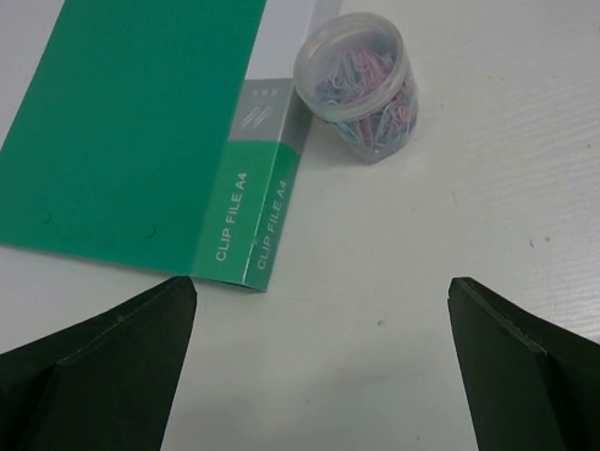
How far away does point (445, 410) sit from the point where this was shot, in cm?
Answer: I'd say 21.9 cm.
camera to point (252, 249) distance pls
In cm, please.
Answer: The depth is 25.8 cm.
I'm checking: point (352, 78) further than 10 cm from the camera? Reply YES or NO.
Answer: YES
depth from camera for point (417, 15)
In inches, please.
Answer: It's about 11.5 in away.
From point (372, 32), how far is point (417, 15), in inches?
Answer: They're about 2.7 in apart.
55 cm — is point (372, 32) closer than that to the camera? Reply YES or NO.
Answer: YES
